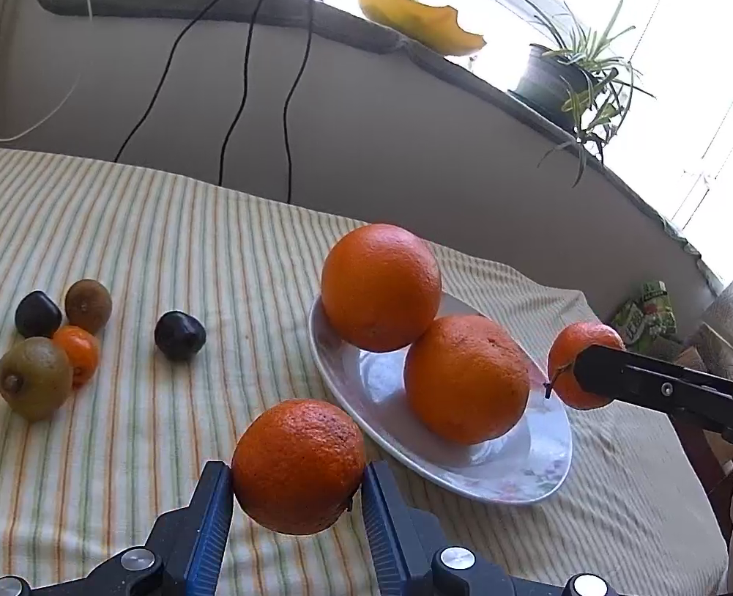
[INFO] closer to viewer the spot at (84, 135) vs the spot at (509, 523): the spot at (509, 523)
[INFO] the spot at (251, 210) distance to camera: 36 centimeters
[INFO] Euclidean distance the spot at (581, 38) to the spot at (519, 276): 48 centimeters
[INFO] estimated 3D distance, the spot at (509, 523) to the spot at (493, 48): 138 centimeters
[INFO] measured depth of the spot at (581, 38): 62 centimeters
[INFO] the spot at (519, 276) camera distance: 53 centimeters
